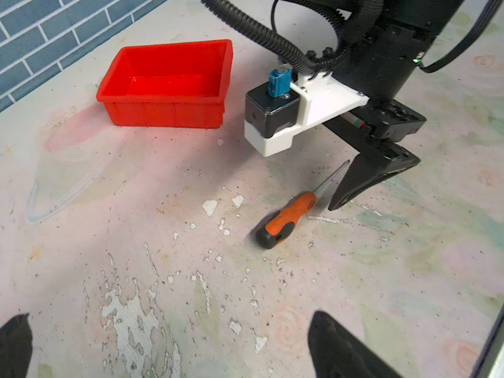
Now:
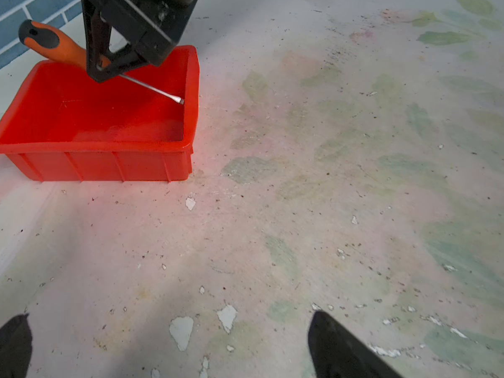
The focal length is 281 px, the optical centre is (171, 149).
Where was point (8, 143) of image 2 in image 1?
[107, 95]
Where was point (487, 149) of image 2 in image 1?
[430, 117]
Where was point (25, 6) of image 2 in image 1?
[106, 8]
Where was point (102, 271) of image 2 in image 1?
[162, 175]
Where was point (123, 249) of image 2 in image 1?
[175, 165]
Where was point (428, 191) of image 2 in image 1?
hidden
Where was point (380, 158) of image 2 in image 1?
hidden
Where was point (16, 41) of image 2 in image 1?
[97, 34]
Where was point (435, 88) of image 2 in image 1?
hidden
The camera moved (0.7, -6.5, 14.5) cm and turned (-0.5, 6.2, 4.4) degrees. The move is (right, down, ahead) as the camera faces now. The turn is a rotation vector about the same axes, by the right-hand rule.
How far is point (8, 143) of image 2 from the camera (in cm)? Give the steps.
Same point in image 1: (107, 95)
Lens distortion: small
With the camera's turn undone = (107, 95) rotated by (0.5, -6.2, -4.4) degrees = (70, 97)
Disparity in x = 70 - 8 = 62 px
Pixels from centre = 70 - 171 = -101 px
Depth = (focal length * move right - pixels from centre * move ahead) / disparity = (281 * 0.7 - (-101) * 14.5) / 62 = (196.7 - (-1464.5)) / 62 = 1661.2 / 62 = 26.8 cm
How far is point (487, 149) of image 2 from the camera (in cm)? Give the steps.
Same point in image 1: (430, 117)
Lens distortion: small
With the camera's turn undone = (430, 117) rotated by (0.5, -6.2, -4.4) degrees = (376, 100)
Disparity in x = 376 - 487 = -111 px
Pixels from centre = 376 - 171 = 205 px
Depth = (focal length * move right - pixels from centre * move ahead) / disparity = (281 * 0.7 - 205 * 14.5) / (-111) = (196.7 - 2972.5) / (-111) = -2775.8 / (-111) = 25.0 cm
